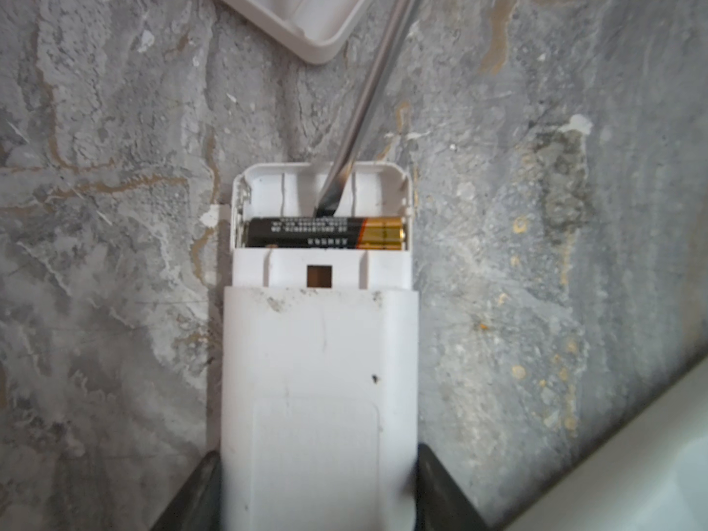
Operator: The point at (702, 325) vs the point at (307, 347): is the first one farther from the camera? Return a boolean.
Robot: true
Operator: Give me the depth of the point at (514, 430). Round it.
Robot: 0.11 meters
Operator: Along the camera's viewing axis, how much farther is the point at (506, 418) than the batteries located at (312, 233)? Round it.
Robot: 0.02 meters
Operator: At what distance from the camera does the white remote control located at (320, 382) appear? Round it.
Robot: 0.08 meters
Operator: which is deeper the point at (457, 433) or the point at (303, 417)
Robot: the point at (457, 433)
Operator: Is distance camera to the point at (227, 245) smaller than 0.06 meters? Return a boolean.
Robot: false
